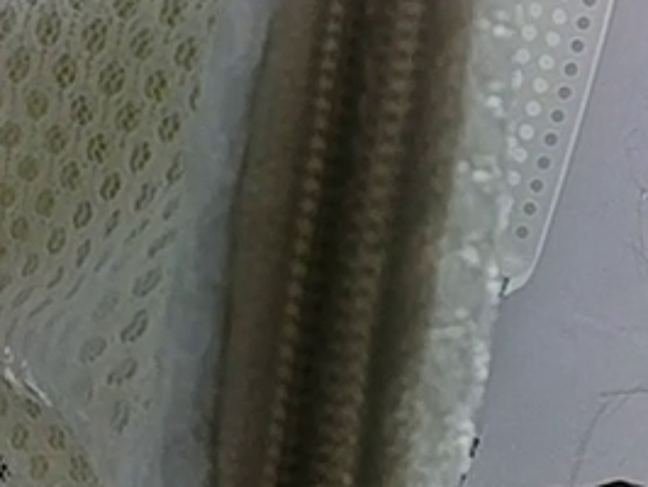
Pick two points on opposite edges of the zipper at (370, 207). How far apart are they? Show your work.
Physical size: about 1.7 cm
Edges: (240, 191), (443, 216)
Apparent size = sqrt((443 - 240)^2 + (216 - 191)^2) = 205 px
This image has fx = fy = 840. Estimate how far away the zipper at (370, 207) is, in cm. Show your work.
Distance from the camera = focal length * physical size / apparent size = 840 * 1.7 / 205 = 7.0 cm
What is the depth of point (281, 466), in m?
0.066
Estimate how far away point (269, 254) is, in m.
0.068
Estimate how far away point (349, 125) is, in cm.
6.8
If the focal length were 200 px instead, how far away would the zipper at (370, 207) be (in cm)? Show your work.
Distance from the camera = focal length * physical size / apparent size = 200 * 1.7 / 205 = 1.7 cm
